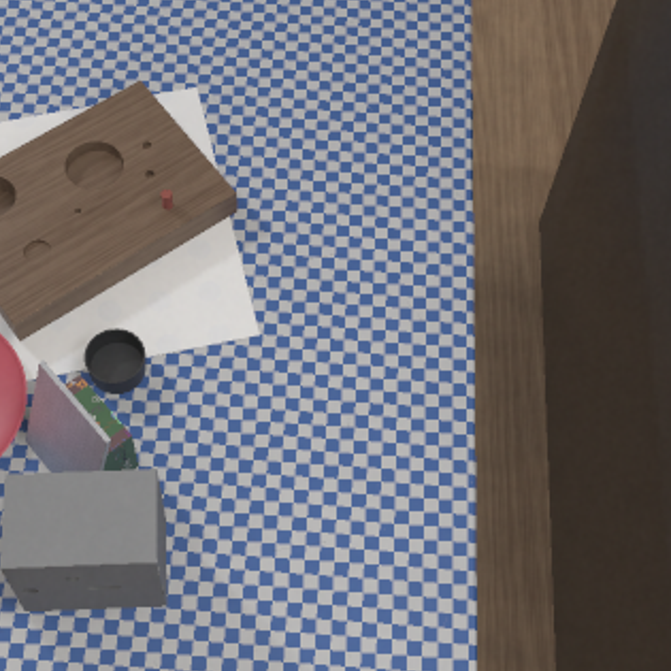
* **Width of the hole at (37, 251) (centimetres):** 2.2
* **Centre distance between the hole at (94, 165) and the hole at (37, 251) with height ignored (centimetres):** 9.3
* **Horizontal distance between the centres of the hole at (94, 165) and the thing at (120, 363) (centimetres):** 17.6
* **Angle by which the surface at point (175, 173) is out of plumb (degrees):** 90
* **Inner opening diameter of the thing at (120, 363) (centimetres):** 4.4
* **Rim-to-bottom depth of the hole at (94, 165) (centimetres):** 1.4
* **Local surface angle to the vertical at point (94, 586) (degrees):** 0
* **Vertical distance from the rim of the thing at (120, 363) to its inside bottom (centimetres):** 1.9
